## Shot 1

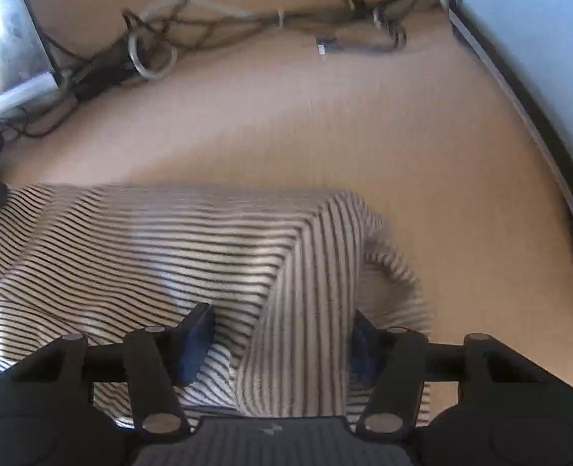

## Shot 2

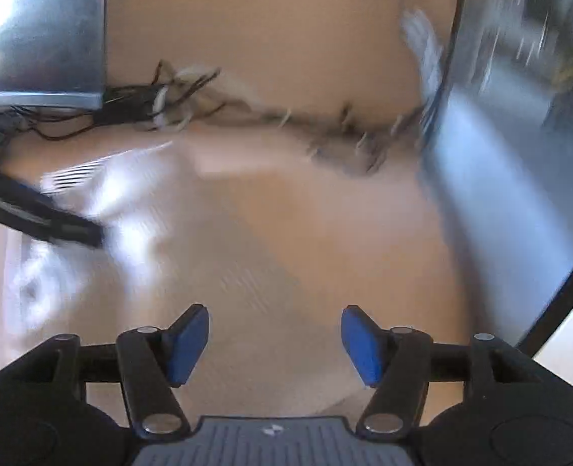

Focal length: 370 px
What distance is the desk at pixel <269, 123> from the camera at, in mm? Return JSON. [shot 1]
{"estimate_mm": 318}
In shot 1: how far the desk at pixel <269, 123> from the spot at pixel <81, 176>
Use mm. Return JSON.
{"estimate_mm": 194}
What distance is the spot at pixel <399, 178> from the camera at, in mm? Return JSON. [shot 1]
{"estimate_mm": 252}
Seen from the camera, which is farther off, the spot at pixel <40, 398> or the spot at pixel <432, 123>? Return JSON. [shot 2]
{"estimate": "spot at pixel <432, 123>"}
